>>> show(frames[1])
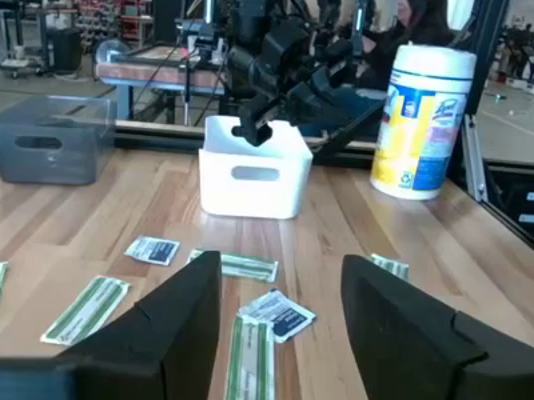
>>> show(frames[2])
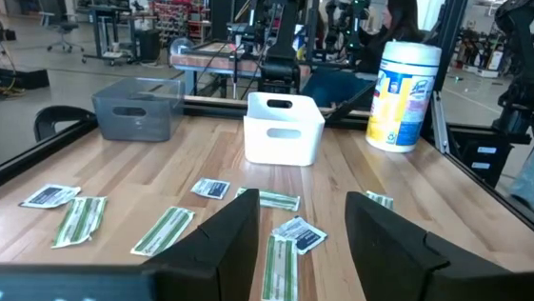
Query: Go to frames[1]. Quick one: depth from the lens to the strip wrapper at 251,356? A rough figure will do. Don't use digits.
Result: three hundred twenty-three millimetres
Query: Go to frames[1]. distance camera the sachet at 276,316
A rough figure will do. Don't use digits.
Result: three hundred seventy millimetres
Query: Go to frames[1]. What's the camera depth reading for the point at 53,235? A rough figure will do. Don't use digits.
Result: four hundred fifty-six millimetres
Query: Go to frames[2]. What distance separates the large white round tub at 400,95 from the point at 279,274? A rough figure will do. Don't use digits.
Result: four hundred thirty-four millimetres
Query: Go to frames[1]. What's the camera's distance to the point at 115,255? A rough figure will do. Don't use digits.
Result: four hundred thirty-three millimetres
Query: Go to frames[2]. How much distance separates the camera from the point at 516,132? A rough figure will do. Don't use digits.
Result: seven hundred fifty-three millimetres
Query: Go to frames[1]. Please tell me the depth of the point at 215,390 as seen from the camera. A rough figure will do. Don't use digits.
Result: two hundred ninety millimetres
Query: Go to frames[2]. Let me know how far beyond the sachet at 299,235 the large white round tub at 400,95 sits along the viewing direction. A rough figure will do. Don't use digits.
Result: two hundred fourteen millimetres
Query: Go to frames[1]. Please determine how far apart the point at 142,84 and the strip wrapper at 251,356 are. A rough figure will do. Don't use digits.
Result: one thousand six hundred forty-seven millimetres
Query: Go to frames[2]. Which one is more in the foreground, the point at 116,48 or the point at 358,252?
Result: the point at 358,252
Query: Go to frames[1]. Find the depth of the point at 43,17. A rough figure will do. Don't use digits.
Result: four thousand three hundred five millimetres
